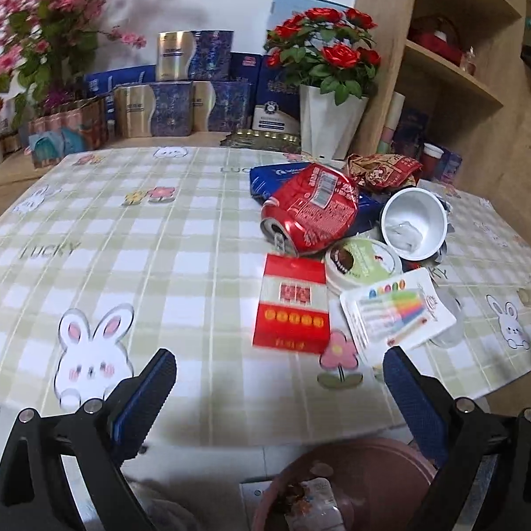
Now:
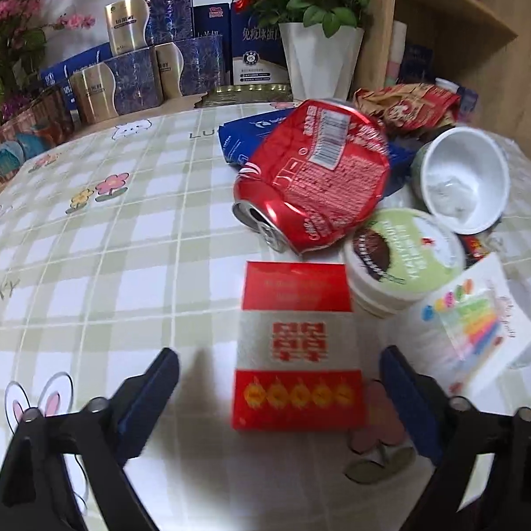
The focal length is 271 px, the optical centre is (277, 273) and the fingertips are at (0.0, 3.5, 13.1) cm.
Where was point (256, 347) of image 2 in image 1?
[271, 293]
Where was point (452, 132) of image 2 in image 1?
[407, 190]
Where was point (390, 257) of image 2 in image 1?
[353, 263]
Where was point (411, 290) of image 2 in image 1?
[363, 280]
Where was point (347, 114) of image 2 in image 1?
[337, 175]
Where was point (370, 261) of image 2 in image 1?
[340, 264]
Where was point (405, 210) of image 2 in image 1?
[368, 240]
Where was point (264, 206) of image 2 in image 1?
[282, 222]
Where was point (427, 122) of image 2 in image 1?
[394, 183]
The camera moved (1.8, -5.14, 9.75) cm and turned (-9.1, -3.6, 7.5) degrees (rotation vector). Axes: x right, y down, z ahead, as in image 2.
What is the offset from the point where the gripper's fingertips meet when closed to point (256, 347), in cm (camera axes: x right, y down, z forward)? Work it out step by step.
Match in image 1: (271, 293)
Lens distortion: small
Corrected for the turn = (271, 293) rotated by (9.1, 3.6, -7.5) degrees = (288, 249)
Shift in y = 249 - 347 = -98 px
Pixels from centre = 249 - 273 = -24 px
Depth = (focal length · move down - pixels from centre · move ahead) / shift = (271 · (-5.14) - (-24) · 9.75) / (-98) = (-1392.94 - (-234)) / (-98) = -1158.94 / (-98) = 11.8 cm
Right of the camera = (x - centre x) · depth / focal length = (256 - 277) · 11.8 / 271 = -0.9 cm
Down from the camera = (y - centre y) · depth / focal length = (347 - 273) · 11.8 / 271 = 3.2 cm
Offset = (right, down, depth) - fingertips = (-0.9, 3.2, 11.8) - (0.0, 3.5, 13.1) = (-0.9, -0.3, -1.3) cm
Between the fingers? yes
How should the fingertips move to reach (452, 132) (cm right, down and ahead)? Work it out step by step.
Match in image 1: (407, 190)
Lens distortion: too large to triangulate
Depth by eye ≈ 15.2 cm
Right of the camera ≈ 13.1 cm
Down from the camera ≈ -10.6 cm
Offset = (right, down, depth) - fingertips = (13.1, -10.6, 15.2) - (0.0, 3.5, 13.1) = (13.1, -14.1, 2.1) cm
Between the fingers? no
